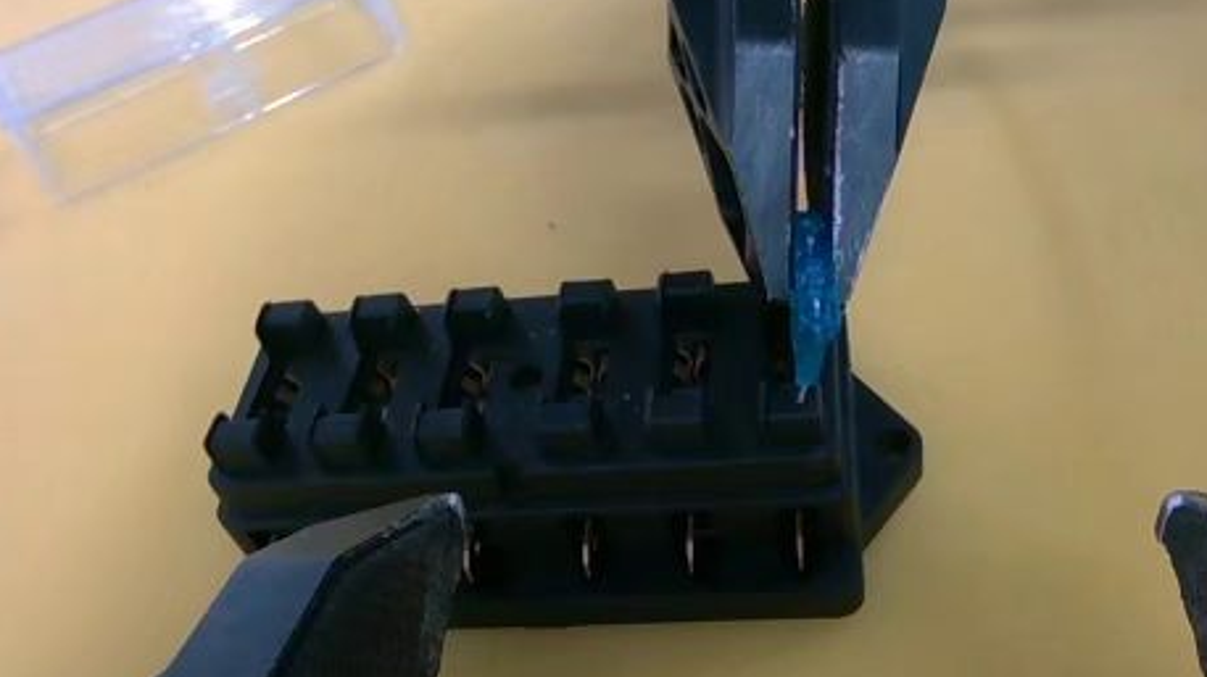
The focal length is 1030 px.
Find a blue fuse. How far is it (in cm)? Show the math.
Position in the image: (815, 301)
Endpoints: (816, 212), (816, 385)
Size in the image = 385 - 212 = 173 px
True size ~ 2.2 cm
Depth = focal length * true size / size in the image = 1030 * 2.2 / 173 = 13.1 cm
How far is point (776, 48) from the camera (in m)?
0.13
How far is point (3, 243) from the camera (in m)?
0.22
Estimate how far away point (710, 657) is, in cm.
14.4
